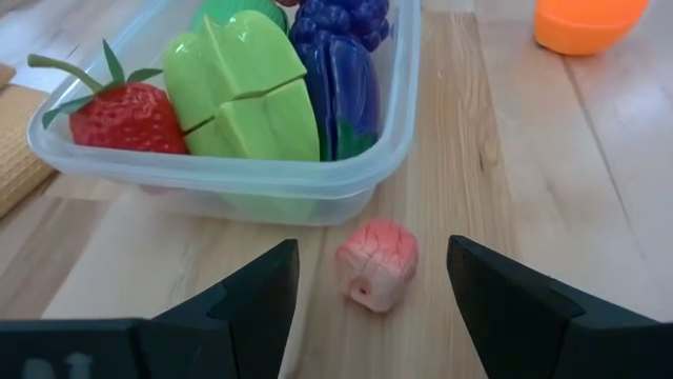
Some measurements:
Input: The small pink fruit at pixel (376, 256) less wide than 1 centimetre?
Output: No.
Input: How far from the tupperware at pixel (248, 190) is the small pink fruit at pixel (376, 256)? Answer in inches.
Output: 1.7 inches.
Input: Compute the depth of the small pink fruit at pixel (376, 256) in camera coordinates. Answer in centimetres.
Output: 10.8 centimetres.
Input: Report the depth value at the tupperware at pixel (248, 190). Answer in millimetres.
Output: 97 millimetres.
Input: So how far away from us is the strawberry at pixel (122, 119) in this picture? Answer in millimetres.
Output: 104 millimetres.
